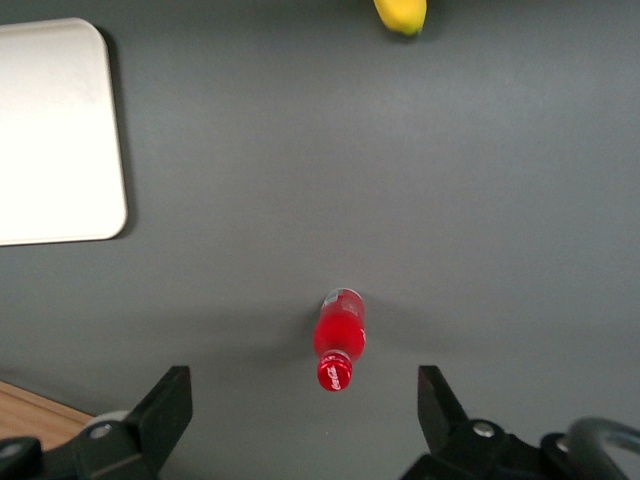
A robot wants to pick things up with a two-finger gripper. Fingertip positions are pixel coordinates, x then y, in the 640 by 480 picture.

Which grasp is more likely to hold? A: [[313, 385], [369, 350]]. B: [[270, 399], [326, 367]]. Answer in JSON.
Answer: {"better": "A", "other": "finger_hits_object"}

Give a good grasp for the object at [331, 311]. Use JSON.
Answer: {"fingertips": [[307, 349], [364, 354]]}

